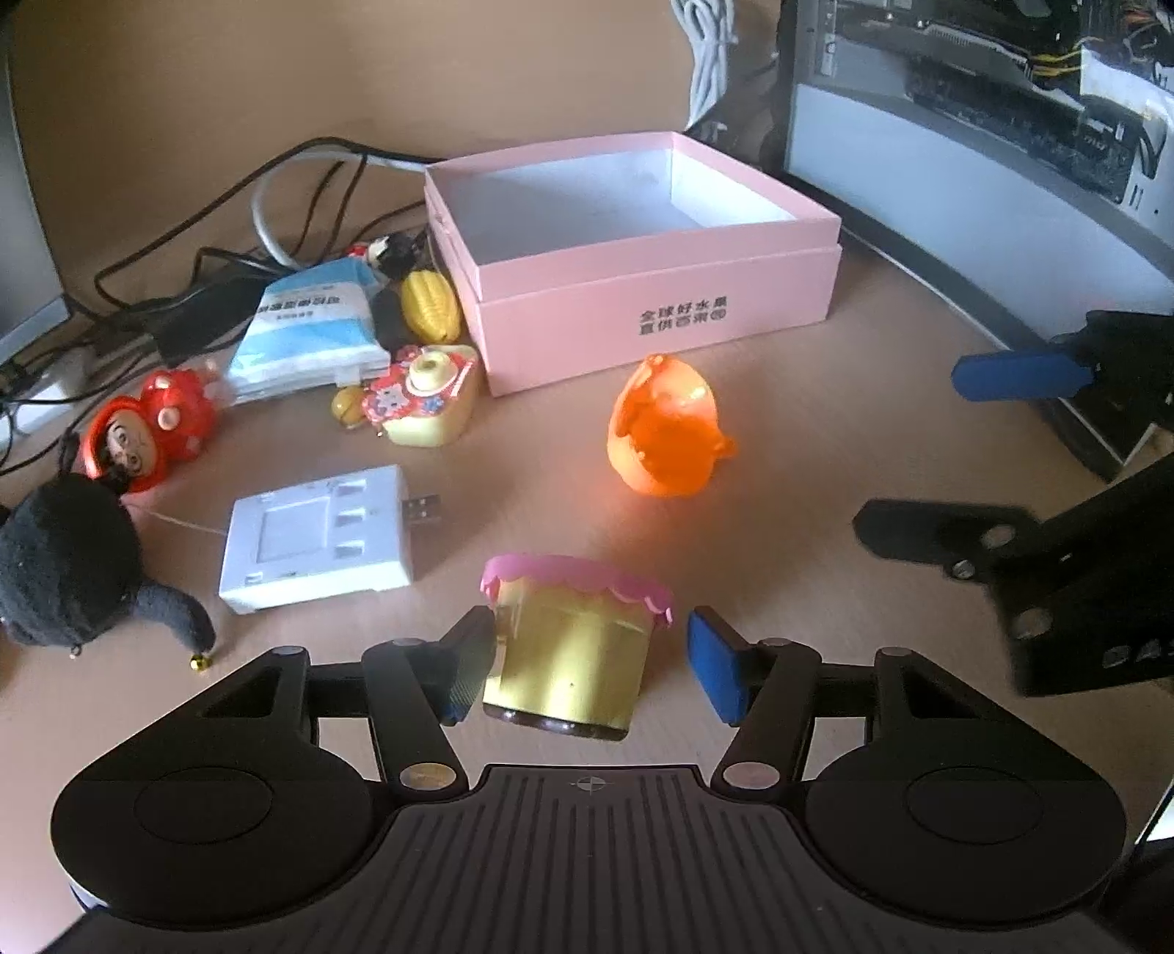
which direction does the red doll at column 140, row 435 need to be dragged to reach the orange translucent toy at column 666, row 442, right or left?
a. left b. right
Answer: b
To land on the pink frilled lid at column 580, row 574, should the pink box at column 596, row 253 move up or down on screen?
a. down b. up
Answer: a
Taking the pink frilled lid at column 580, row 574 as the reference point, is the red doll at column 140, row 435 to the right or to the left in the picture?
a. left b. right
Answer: a
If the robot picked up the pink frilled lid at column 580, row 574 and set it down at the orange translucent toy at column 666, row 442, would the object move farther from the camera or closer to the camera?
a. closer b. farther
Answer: b
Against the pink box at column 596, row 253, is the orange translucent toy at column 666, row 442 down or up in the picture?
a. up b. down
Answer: b
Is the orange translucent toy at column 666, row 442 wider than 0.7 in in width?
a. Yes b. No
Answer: a
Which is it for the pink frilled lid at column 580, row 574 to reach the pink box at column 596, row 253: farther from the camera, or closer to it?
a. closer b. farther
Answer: b
